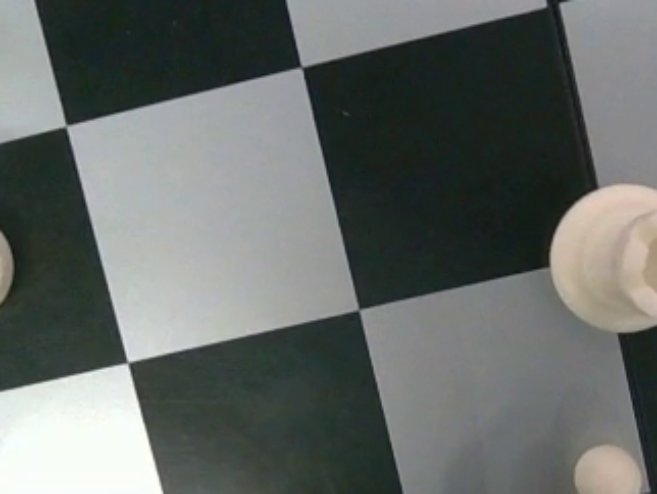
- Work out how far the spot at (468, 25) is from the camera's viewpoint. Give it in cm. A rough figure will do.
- ~10 cm
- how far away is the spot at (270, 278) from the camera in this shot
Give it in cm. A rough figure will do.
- ~10 cm
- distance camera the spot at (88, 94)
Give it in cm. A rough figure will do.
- ~11 cm
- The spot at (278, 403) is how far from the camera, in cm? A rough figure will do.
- ~10 cm
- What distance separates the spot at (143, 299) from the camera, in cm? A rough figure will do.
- ~11 cm
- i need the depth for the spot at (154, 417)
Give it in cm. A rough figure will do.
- ~11 cm
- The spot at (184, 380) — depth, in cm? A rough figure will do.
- ~11 cm
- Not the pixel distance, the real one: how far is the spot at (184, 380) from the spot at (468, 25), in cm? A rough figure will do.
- ~6 cm
